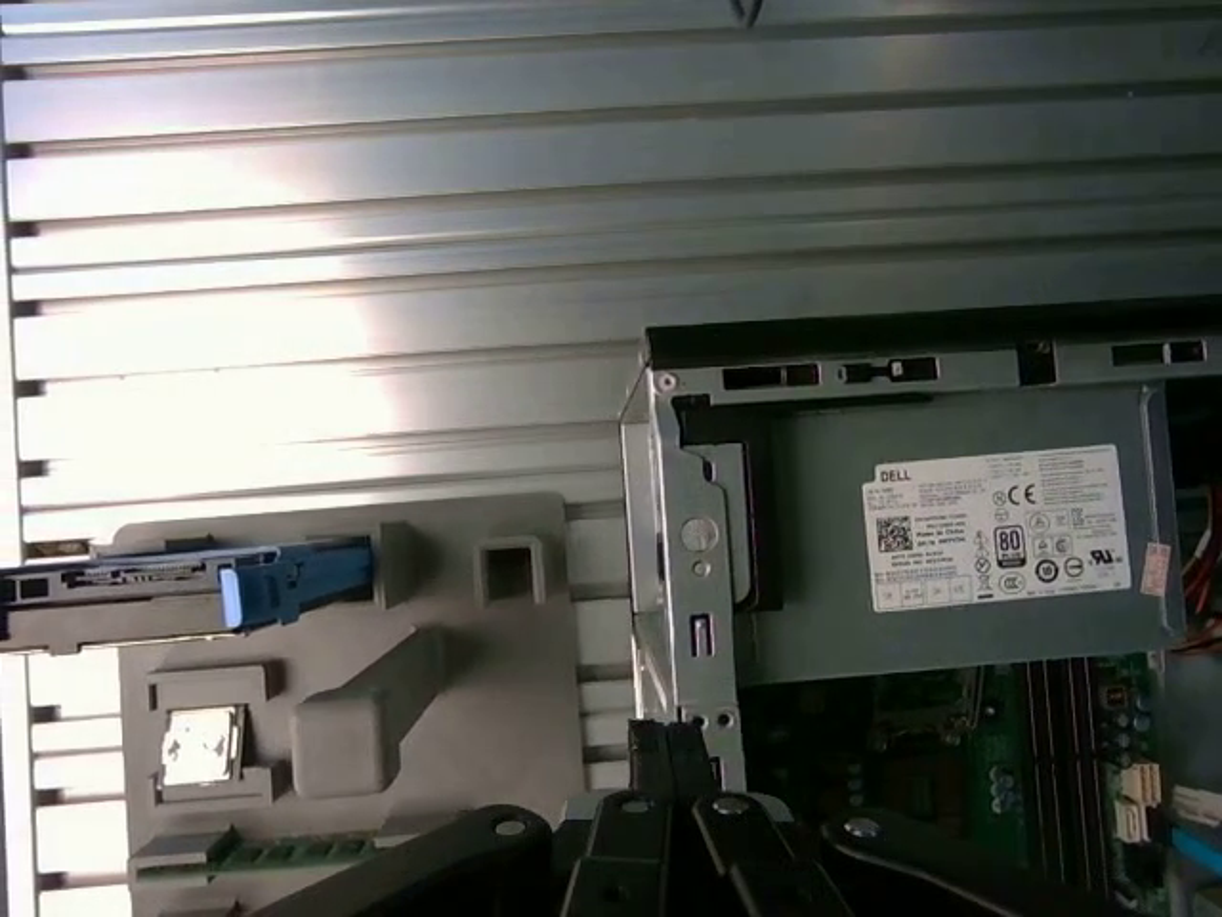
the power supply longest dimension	11.8 centimeters.
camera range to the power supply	21.8 centimeters.
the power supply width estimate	7.7 centimeters.
